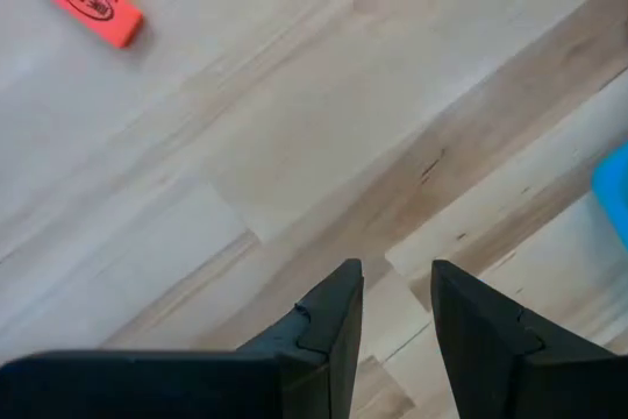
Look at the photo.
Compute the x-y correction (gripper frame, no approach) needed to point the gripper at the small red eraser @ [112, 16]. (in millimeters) Move the gripper 132 mm left and 83 mm up.
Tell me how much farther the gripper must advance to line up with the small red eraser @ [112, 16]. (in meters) The small red eraser @ [112, 16]: 0.100 m.
